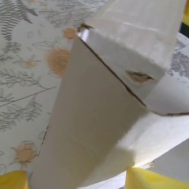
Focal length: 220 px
<question>In end-effector terms, how much left/right and up/down until the tool tip points at the pale beige-white cardboard paper box near 104,134? Answer in a sentence.</question>
<answer>For the TCP to aim directly at the pale beige-white cardboard paper box near 104,134, the required in-plane correction is 0.9 centimetres to the right and 3.0 centimetres up.</answer>
